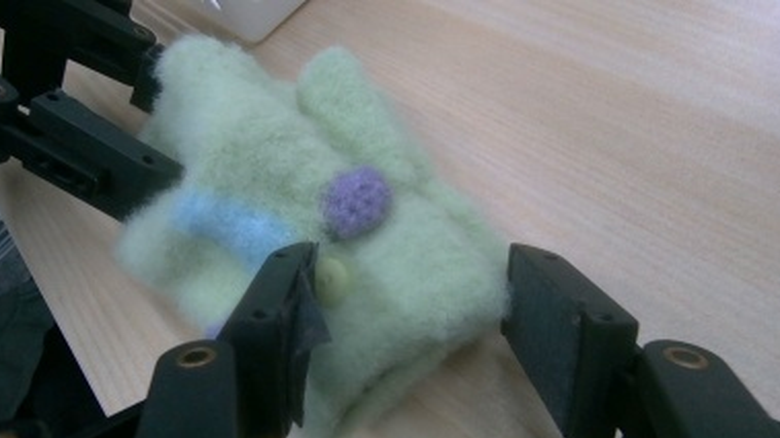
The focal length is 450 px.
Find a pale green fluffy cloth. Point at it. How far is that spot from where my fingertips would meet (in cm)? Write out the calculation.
Where the fingertips would meet: at (404, 281), depth ≈ 11.2 cm
Pale green fluffy cloth: at (266, 136), depth ≈ 12.8 cm
Ahead = object depth − fingertip depth = 12.8 − 11.2 = 1.6 cm
Right of the fingertips ≈ -3.8 cm
Down from the fingertips ≈ -4.0 cm
Straight-line distance = √(ahead² + right² + down²) = √(1.6² + (-3.8)² + (-4.0)²) = 5.7 cm
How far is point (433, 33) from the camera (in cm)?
17.6
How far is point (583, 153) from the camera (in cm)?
13.6
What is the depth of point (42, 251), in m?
0.188
